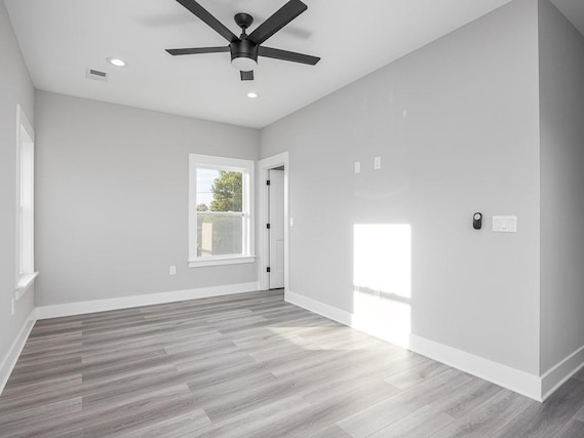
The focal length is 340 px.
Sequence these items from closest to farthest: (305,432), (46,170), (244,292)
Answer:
(305,432) < (46,170) < (244,292)

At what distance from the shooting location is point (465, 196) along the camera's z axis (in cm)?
265

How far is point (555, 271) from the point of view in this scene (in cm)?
239

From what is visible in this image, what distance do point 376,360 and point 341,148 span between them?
2301 millimetres

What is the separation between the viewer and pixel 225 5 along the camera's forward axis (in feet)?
8.14

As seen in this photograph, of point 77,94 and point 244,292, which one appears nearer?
point 77,94

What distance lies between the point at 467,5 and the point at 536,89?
0.79 m

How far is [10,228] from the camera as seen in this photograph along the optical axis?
9.13 feet

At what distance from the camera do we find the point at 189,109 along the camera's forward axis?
479 centimetres

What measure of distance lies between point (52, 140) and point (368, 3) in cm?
393

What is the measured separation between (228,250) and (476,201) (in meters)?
3.91

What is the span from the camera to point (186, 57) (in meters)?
3.29

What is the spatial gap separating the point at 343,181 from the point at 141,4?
247 centimetres

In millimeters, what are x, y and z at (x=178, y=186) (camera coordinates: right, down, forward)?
(-1646, -477, 5050)

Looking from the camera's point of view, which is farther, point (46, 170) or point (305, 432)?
point (46, 170)

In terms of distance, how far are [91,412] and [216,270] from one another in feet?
10.5

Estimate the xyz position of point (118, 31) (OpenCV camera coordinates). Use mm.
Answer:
(-1409, -1530, 2852)

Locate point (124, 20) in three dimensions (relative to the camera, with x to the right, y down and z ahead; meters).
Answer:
(-1.29, -1.53, 2.70)

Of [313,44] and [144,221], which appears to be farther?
[144,221]

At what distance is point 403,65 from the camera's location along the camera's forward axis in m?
3.19

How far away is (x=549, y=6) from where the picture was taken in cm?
235

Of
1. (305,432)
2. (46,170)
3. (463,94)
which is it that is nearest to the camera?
(305,432)

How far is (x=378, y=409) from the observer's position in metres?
2.15
